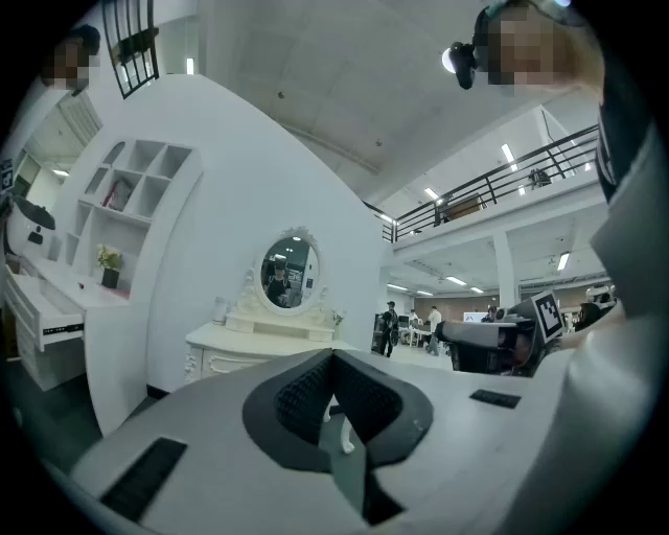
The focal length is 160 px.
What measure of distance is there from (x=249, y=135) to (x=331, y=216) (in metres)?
1.255

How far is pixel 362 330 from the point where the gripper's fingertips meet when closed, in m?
1.479

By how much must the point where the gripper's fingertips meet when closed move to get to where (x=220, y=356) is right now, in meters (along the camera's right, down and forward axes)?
(-0.525, 0.353, 0.448)

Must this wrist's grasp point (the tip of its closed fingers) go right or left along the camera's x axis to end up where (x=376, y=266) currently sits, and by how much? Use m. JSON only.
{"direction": "right", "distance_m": 0.446}

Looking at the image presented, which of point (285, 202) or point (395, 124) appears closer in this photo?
point (285, 202)

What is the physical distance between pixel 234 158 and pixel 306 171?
717mm

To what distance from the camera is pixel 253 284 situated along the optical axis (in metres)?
1.053

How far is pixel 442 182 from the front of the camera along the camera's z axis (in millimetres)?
4548

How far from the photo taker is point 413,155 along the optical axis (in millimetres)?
3926

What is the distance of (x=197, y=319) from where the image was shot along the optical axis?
0.870 meters

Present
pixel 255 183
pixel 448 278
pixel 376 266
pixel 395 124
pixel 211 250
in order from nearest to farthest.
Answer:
pixel 211 250 → pixel 255 183 → pixel 376 266 → pixel 395 124 → pixel 448 278

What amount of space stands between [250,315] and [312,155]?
1716 millimetres

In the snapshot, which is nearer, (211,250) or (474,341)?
(474,341)

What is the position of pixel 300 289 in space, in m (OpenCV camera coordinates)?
(-0.286, 0.193, 1.275)

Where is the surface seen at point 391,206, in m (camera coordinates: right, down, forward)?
(2.303, -2.478, 6.019)

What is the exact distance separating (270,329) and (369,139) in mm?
5343

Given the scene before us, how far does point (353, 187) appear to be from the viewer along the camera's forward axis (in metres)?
5.838

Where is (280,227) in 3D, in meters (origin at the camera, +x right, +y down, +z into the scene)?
(-0.457, -0.331, 1.260)

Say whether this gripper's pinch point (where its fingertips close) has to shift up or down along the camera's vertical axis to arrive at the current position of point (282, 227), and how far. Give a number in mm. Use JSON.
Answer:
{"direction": "up", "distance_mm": 387}

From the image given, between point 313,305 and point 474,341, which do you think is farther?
point 313,305

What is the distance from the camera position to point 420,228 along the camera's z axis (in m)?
3.889

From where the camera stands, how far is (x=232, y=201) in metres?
1.107

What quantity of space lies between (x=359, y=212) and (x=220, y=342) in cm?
166.2

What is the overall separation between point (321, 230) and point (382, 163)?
487.0 cm

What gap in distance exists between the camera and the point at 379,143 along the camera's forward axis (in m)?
3.952

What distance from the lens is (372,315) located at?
1.548 metres

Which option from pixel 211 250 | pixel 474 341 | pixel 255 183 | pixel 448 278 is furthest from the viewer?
pixel 448 278
